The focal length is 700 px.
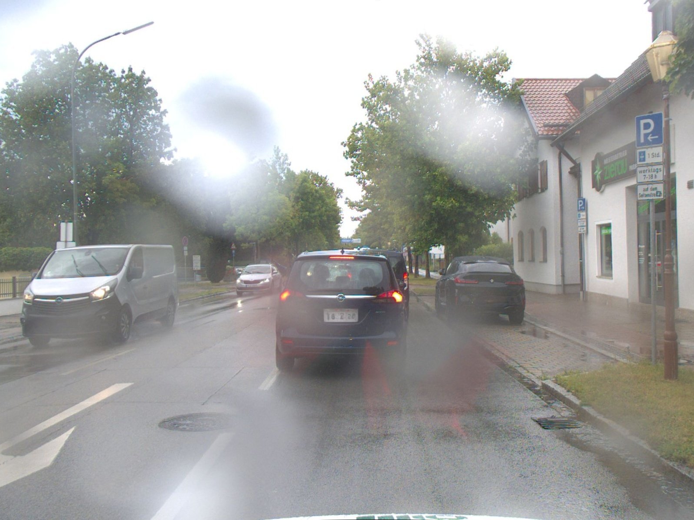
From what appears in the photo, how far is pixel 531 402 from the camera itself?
764 cm

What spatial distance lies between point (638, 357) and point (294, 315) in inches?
184

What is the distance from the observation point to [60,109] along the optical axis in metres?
32.1

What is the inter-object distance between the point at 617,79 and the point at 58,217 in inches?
1023

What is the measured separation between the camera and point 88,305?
14.0 metres

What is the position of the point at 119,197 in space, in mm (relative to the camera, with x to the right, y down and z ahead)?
(-9926, -2601, 31050)

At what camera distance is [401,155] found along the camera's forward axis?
30.3 meters

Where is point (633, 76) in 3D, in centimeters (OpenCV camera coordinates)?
(388, -238, 934)

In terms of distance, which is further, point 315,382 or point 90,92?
point 90,92

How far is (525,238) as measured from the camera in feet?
112

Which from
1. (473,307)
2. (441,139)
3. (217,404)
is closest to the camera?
(217,404)

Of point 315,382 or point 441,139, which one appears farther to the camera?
point 441,139

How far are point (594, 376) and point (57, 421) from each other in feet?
19.6

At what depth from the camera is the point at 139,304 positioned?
15.0m

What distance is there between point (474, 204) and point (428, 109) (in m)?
4.86

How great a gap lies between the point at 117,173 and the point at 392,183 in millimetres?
15130

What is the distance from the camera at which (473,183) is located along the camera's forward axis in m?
28.1

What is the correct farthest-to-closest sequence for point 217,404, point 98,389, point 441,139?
point 441,139 → point 98,389 → point 217,404

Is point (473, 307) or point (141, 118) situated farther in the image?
point (141, 118)

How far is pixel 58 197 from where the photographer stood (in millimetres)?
31087

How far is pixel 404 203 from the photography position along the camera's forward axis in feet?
107

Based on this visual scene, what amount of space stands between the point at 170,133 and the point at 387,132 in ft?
38.1

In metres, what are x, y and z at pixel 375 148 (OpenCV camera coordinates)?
(1.18, -4.35, 28.58)
